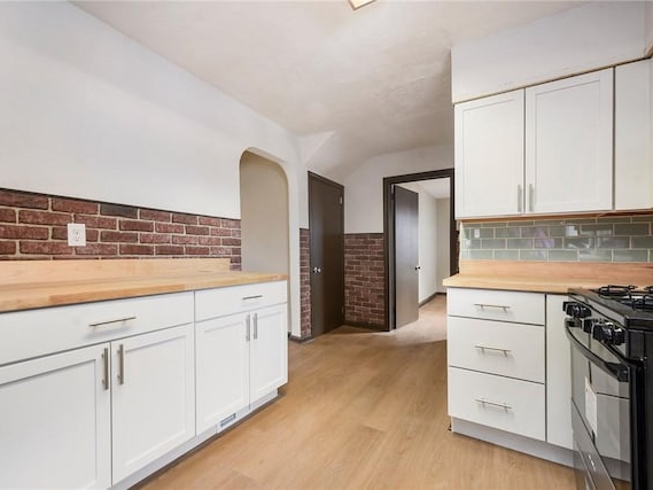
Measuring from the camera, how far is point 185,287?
1.48 m

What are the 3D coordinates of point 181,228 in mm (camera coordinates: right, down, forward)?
(-1019, -113, 2160)

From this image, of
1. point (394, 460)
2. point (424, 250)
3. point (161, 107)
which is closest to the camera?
point (394, 460)

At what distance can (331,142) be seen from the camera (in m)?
3.46

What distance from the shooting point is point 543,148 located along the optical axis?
1781 millimetres

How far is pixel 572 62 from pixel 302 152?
7.95 feet

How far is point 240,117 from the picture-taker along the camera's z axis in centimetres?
265

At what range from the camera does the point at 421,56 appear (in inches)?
80.8

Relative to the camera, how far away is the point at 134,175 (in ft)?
6.14

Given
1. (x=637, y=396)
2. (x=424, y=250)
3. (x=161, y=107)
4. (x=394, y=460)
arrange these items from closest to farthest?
(x=637, y=396) → (x=394, y=460) → (x=161, y=107) → (x=424, y=250)

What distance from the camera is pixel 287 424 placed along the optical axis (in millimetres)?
1872

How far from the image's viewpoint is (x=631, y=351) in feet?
2.75

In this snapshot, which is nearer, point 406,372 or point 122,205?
point 122,205

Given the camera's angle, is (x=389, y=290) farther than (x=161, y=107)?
Yes

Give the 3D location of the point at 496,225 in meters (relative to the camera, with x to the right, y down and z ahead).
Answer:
(1.16, -0.13, 2.13)

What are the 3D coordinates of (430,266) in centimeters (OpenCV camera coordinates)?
(230, 48, 684)

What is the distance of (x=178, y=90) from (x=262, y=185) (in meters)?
1.63

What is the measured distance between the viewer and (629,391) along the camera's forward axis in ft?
2.79

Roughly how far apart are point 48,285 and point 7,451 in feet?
2.21

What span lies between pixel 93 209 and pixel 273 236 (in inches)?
80.9

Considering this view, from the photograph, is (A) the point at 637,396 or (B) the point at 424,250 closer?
(A) the point at 637,396

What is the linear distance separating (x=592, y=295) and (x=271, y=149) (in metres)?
2.67

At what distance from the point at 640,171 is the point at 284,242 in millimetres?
2880
